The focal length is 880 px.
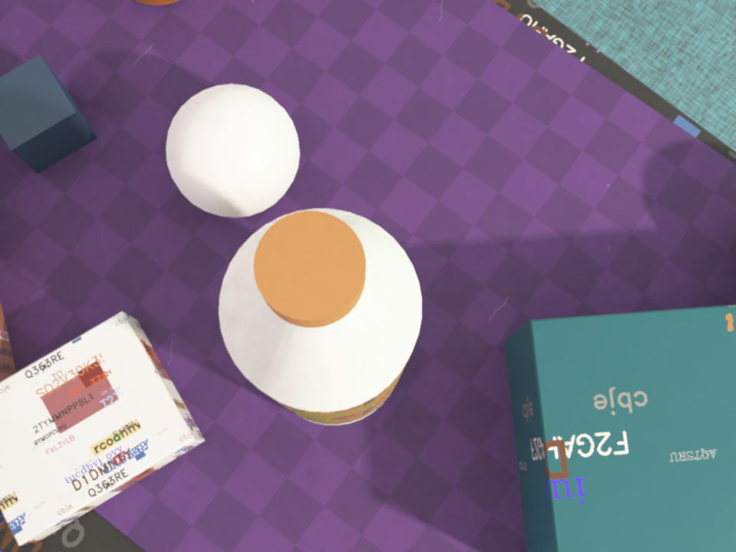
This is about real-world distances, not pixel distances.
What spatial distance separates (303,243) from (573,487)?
0.19 m

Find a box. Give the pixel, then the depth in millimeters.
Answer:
(86,427), 407 millimeters

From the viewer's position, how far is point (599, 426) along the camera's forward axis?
1.212 ft

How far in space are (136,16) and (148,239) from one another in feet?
0.41

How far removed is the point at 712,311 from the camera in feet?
1.25

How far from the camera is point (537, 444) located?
1.249ft

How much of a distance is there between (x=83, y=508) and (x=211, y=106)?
19.5 cm

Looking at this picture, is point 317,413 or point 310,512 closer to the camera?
point 317,413

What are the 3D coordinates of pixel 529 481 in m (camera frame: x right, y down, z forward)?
(0.074, 0.095, 0.406)

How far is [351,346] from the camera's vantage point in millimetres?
267

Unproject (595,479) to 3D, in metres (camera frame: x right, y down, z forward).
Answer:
(0.094, 0.084, 0.365)

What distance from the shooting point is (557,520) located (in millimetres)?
362

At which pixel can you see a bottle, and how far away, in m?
(320, 293), 0.233 m

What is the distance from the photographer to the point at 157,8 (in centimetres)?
48.2

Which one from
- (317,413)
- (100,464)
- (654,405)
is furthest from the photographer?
(100,464)

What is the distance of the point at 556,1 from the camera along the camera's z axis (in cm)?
120.6

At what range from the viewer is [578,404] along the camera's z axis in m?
0.37

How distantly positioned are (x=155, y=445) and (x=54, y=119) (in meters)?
0.17

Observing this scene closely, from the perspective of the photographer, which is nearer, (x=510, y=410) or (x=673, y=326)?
(x=673, y=326)
